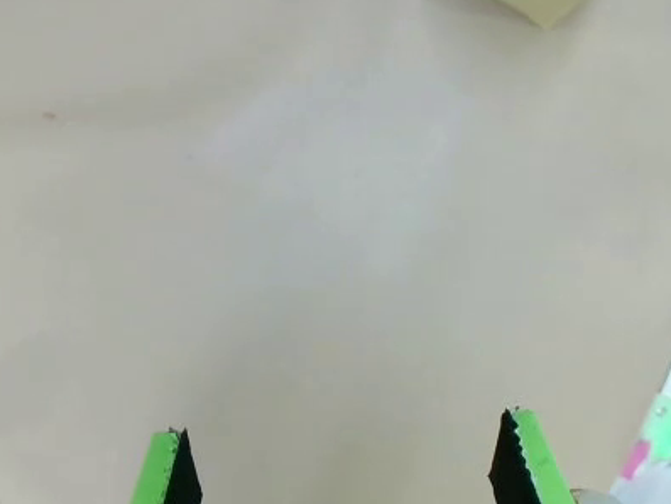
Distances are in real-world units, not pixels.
If I drew a straight line from the spot at pixel (512, 325) to the spot at pixel (411, 237), how long would it be?
Approximately 8.3 cm
Range to the spot at pixel (512, 325)?
Approximately 36.5 cm
How far into the scene is the spot at pixel (668, 66), counting from the camera?
Approximately 37.3 cm
The spot at pixel (668, 66) and the spot at pixel (142, 438): distance?
Approximately 42.8 cm
Depth to the spot at pixel (117, 281), please.
Approximately 34.8 cm
Can you tell how far the spot at pixel (436, 16) is from the camera?
Approximately 36.1 cm
From where this photo was taken, how far away is the spot at pixel (71, 63)?
Approximately 34.5 cm
How far does the spot at pixel (411, 237) lie from the point of view of this shot?
Approximately 36.0 cm
